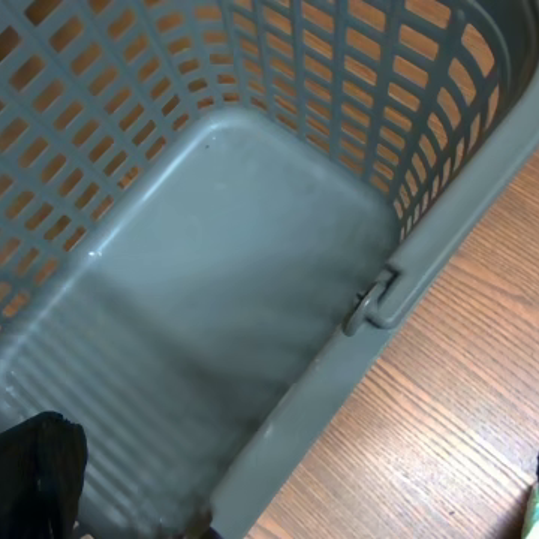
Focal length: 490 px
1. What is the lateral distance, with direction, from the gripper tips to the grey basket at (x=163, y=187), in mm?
Left by 134mm
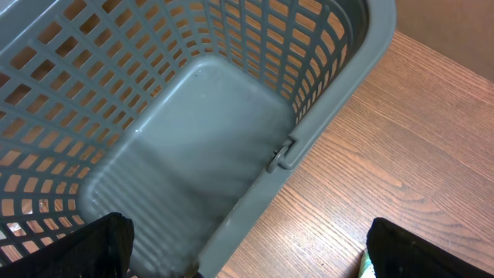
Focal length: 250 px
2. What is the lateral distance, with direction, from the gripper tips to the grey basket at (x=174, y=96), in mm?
Left by 133mm
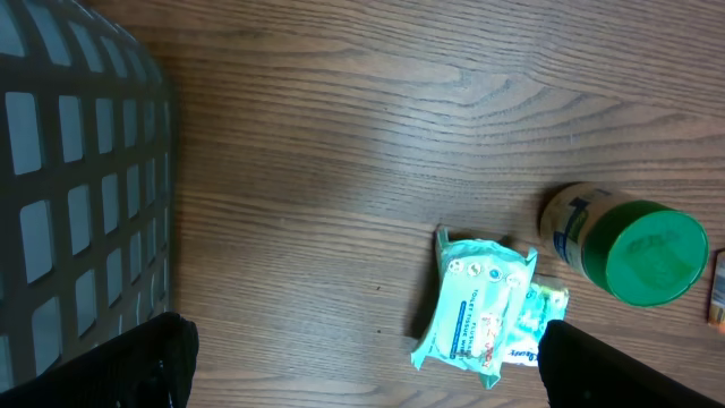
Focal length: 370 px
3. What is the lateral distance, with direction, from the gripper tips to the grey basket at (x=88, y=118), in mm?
Left by 106mm
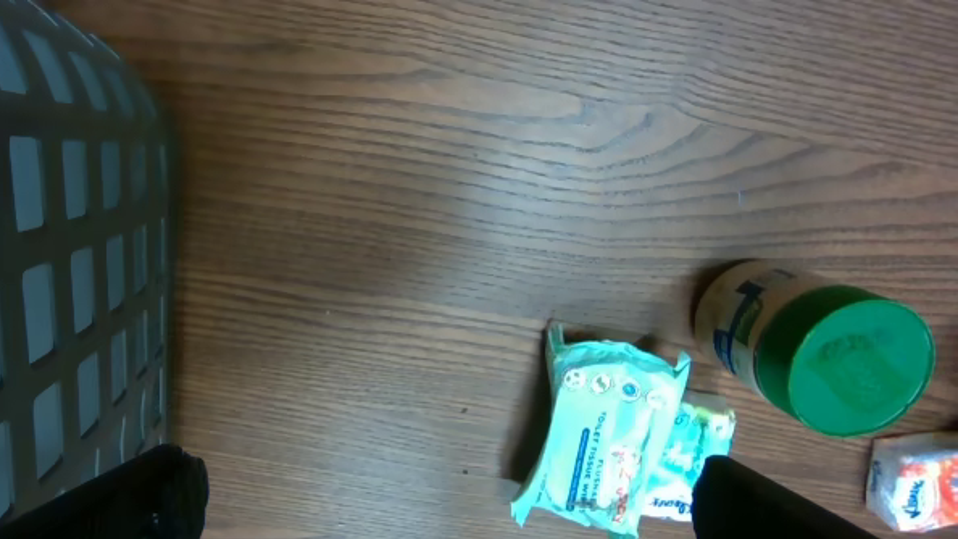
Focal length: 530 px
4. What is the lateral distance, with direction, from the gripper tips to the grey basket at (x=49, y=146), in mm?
Left by 105mm
